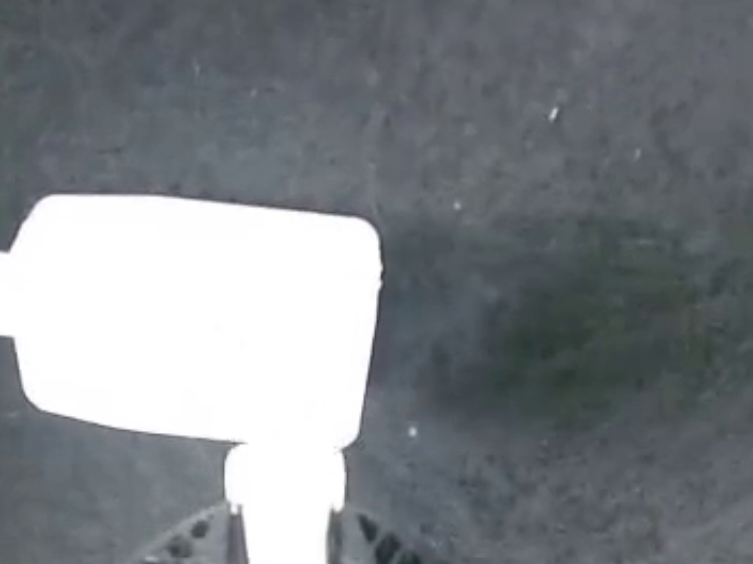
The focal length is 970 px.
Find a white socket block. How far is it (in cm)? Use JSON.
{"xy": [163, 315], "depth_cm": 13.1}
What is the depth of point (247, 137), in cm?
13.0
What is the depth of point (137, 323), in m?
0.13
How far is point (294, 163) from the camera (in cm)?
13.2
